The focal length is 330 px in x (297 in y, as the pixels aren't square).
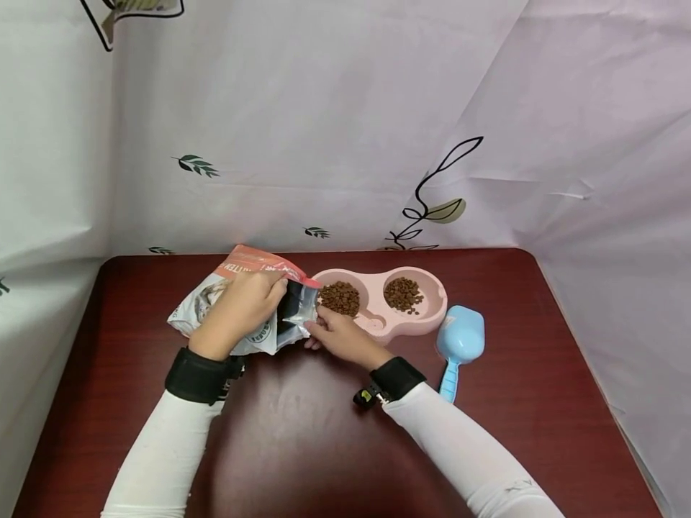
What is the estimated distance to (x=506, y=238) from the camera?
2.530ft

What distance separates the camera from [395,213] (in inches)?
25.25

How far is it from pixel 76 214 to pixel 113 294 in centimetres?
28.1

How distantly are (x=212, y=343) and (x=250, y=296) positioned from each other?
2.91 inches

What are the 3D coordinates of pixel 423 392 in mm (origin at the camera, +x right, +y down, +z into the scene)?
(104, 199, 459)

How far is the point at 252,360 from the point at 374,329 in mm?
240

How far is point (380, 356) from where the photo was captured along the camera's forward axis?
49.4cm

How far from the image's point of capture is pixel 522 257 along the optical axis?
32.45 inches

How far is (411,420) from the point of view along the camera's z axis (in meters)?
0.455

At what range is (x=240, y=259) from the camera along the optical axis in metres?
0.604

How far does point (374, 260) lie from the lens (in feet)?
2.667

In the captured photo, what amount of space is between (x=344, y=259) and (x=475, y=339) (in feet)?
1.171

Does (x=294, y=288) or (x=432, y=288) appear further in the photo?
(x=432, y=288)

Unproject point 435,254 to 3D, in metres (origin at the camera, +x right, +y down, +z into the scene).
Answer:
(0.212, -0.011, 0.818)

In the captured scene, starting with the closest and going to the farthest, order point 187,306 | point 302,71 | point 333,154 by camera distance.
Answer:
point 302,71 < point 333,154 < point 187,306

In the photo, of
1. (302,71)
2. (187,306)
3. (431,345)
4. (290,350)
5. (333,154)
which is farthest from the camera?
(431,345)

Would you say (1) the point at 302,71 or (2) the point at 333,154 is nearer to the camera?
(1) the point at 302,71

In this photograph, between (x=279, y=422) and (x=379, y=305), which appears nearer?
(x=279, y=422)

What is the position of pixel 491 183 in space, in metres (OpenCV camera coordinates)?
(0.255, -0.148, 0.616)

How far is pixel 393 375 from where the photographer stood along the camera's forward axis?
1.546 feet

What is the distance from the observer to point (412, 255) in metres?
0.813

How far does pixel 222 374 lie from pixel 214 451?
0.890ft

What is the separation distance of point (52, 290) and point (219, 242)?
0.303 m
